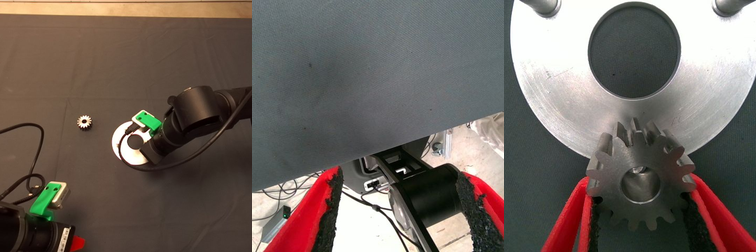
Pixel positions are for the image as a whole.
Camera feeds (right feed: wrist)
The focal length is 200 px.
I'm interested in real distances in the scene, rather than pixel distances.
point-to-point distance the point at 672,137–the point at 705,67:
5.9 centimetres
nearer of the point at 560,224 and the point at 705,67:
the point at 560,224
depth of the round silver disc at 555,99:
12.1 centimetres
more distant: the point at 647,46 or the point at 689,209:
the point at 647,46
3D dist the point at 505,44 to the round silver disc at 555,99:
4.5 centimetres
